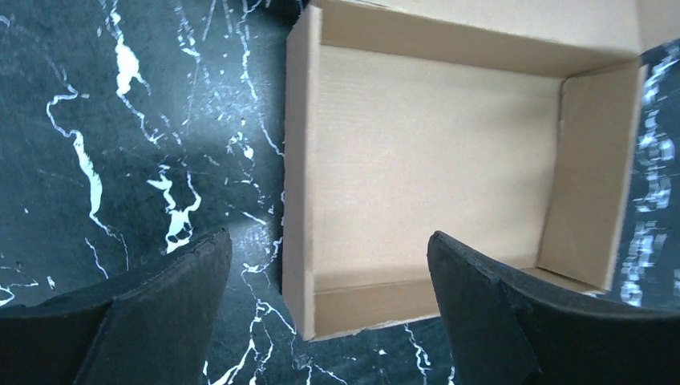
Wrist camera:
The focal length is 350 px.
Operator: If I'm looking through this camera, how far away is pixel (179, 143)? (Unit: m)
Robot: Roughly 0.215 m from the viewpoint.
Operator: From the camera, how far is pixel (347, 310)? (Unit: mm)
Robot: Roughly 234 mm from the viewpoint.
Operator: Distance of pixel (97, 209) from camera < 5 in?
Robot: nope
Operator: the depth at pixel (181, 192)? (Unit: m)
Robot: Approximately 0.220 m.
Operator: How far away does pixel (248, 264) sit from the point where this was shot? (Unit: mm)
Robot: Roughly 242 mm from the viewpoint.
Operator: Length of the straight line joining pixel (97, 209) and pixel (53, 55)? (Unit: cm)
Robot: Somewhere around 8.8 cm.
